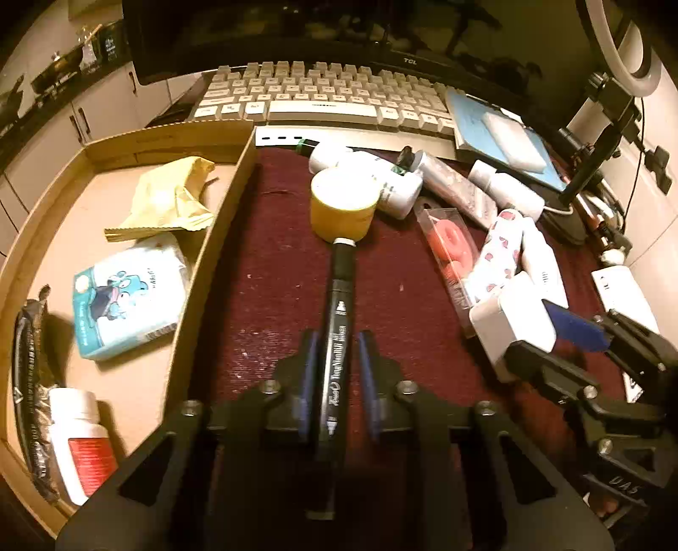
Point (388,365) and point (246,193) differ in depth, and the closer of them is point (388,365).
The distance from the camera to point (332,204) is 13.7cm.
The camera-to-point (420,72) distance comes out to 25.9cm.
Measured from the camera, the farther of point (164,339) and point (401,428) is point (164,339).
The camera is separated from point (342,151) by 17.0cm.
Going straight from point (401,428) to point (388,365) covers 3.1cm.
